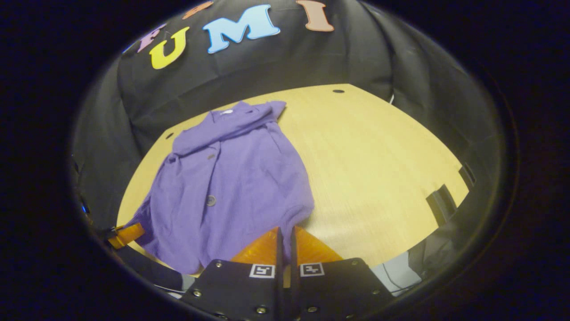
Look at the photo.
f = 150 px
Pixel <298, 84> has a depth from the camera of 0.619 meters.
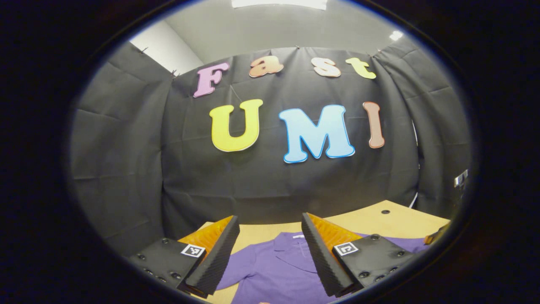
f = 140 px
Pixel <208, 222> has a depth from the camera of 0.699 meters.
